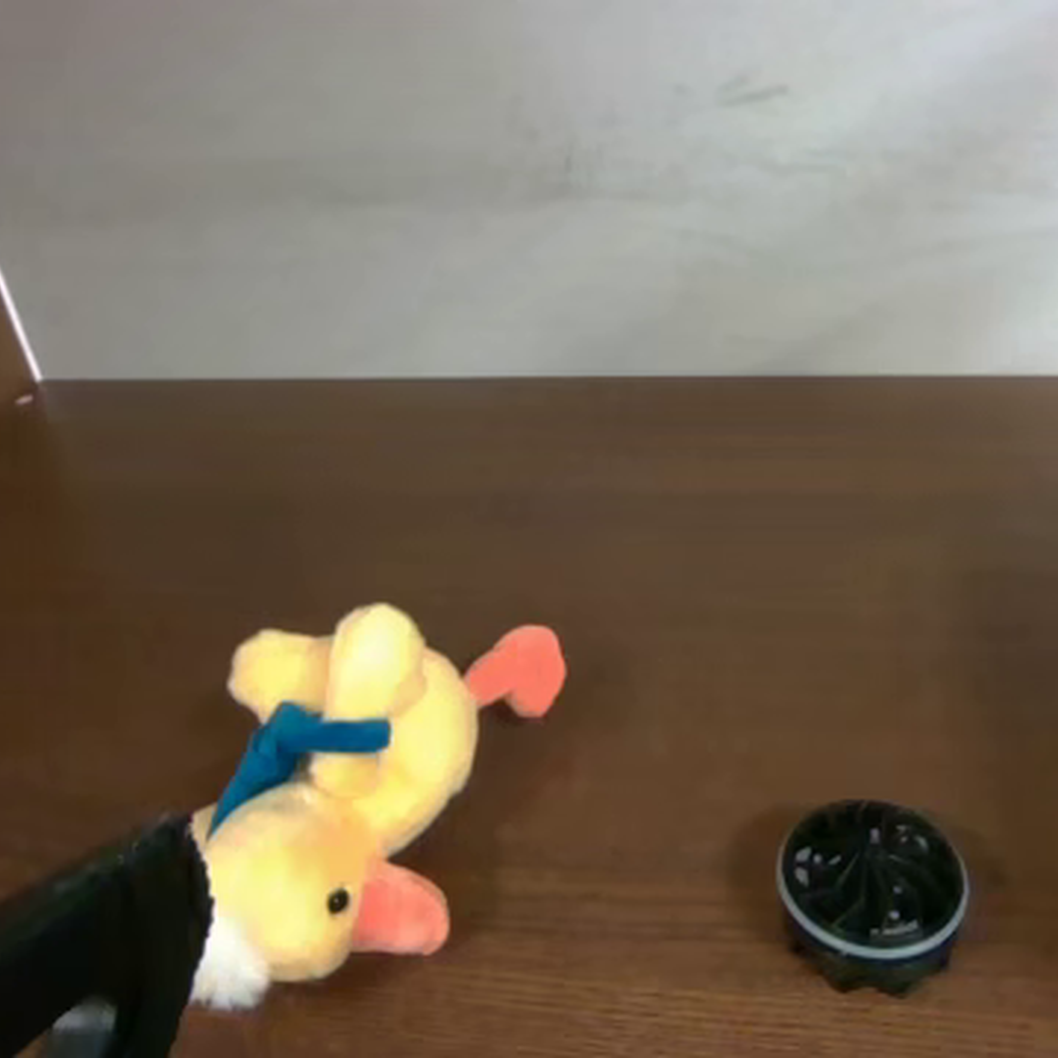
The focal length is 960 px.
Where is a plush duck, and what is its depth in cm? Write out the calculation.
Location: (360, 700)
Opposite edges: (326, 975), (409, 620)
Size in pixels = sqrt((409 - 326)^2 + (975 - 620)^2) = 365 px
Real size ≈ 9.7 cm
Distance from the camera = focal length * real size / size in pixels = 960 * 9.7 / 365 = 25.5 cm
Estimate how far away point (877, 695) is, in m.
0.362
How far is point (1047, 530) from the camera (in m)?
0.451
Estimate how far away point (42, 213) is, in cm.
62.3
